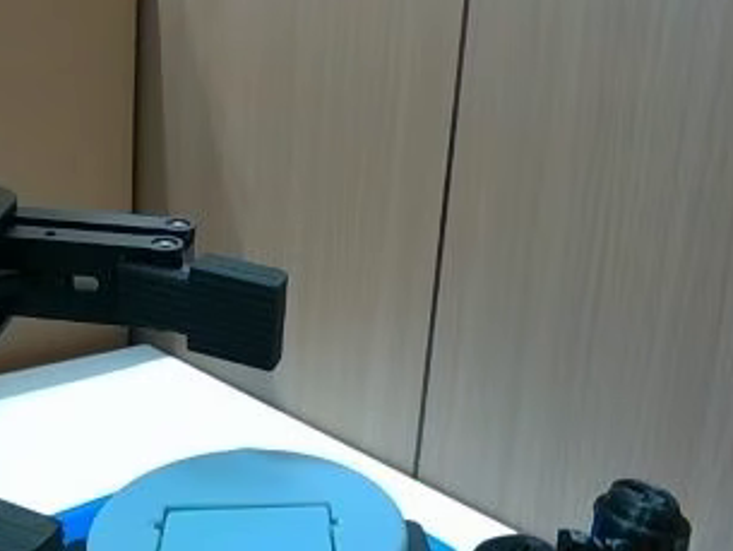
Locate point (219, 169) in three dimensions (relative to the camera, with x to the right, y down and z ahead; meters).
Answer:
(-0.142, -0.102, 0.900)

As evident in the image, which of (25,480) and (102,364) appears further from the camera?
(102,364)

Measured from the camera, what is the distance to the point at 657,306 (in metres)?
0.630

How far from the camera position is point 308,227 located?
83.0 centimetres

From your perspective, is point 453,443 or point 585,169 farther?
point 453,443

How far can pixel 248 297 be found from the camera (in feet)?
0.595

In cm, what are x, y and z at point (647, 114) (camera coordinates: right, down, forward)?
(17.1, -10.0, 61.6)

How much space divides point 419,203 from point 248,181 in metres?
0.200

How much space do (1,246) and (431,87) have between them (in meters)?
0.569

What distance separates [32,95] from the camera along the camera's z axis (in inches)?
34.26

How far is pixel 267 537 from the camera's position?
0.423ft

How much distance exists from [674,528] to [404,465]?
38.8cm

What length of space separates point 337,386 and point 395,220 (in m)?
0.165

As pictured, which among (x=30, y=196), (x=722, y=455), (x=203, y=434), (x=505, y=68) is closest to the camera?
(x=722, y=455)

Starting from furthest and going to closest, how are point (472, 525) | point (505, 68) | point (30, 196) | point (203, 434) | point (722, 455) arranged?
point (30, 196) → point (203, 434) → point (472, 525) → point (505, 68) → point (722, 455)

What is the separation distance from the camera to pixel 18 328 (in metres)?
0.920

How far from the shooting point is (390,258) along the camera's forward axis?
77.3 cm

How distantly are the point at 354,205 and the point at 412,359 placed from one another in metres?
0.135

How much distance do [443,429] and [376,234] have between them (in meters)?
0.164

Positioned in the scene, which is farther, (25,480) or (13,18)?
(13,18)

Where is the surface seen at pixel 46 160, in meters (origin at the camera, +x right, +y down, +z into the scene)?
(-0.316, -0.114, 0.901)

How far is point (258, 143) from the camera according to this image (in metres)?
0.858

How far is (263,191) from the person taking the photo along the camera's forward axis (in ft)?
2.837
